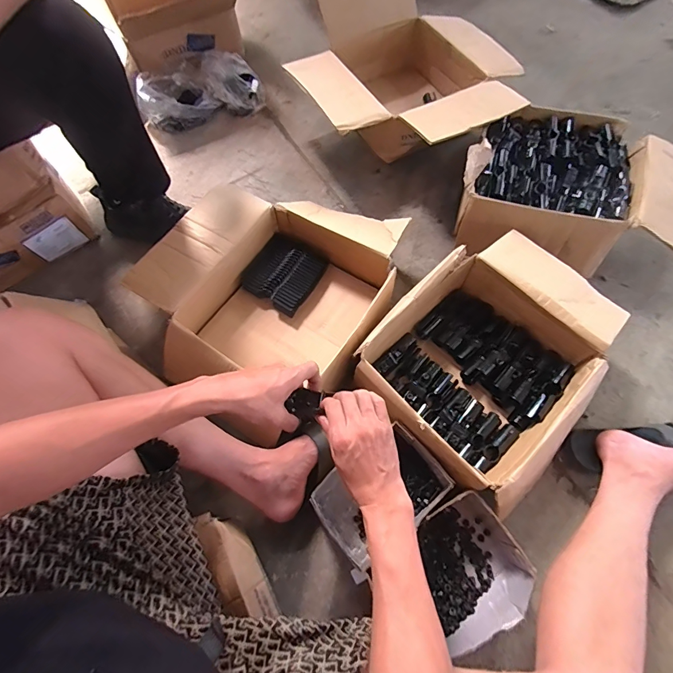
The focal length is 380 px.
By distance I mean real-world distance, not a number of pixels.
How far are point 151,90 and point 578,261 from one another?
1.134 metres

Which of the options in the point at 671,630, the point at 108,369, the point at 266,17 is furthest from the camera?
the point at 266,17

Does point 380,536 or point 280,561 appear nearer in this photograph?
point 380,536

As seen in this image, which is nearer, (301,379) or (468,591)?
(301,379)

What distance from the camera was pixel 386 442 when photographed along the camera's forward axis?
43.9 cm

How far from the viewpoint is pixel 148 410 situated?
38.0cm

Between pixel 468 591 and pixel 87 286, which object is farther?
pixel 87 286

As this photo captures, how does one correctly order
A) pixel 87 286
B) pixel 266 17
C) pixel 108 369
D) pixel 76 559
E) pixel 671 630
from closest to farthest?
pixel 76 559 < pixel 108 369 < pixel 671 630 < pixel 87 286 < pixel 266 17

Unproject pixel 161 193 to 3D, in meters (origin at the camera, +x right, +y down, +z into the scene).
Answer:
(-0.381, -0.312, 0.828)

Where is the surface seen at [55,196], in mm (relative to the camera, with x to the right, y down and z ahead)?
(-585, -292, 792)

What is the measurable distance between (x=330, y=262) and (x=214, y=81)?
684 millimetres

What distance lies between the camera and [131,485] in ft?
1.479

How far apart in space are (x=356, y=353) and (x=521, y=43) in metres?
1.216

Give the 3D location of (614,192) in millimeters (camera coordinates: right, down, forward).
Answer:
(585, -304, 800)

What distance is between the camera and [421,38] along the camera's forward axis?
1040 mm

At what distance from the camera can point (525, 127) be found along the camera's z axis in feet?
2.868

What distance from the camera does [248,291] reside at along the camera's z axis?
30.89 inches

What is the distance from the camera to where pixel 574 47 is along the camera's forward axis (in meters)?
1.146

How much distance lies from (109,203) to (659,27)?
162.1 cm

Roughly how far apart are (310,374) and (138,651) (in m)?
0.311

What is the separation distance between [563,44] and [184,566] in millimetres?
1618

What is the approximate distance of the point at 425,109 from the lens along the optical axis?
839 millimetres

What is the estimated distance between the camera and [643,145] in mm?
820
